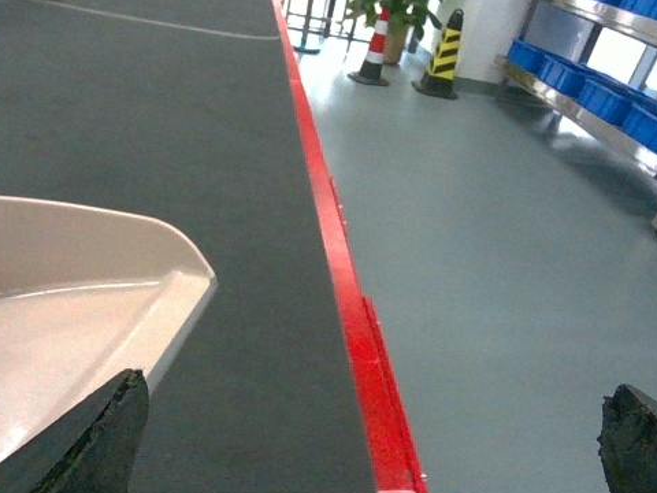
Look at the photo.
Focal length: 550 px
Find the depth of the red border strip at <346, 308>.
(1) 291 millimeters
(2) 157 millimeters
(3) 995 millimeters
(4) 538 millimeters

4

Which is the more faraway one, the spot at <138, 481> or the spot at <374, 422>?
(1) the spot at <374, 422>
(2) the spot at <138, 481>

1

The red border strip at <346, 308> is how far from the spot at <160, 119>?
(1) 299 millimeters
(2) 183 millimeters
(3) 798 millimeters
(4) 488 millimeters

4

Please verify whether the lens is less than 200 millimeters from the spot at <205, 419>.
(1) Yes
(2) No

2

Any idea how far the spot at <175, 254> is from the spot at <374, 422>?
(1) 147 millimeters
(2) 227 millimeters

2

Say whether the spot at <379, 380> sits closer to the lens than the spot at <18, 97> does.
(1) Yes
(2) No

1

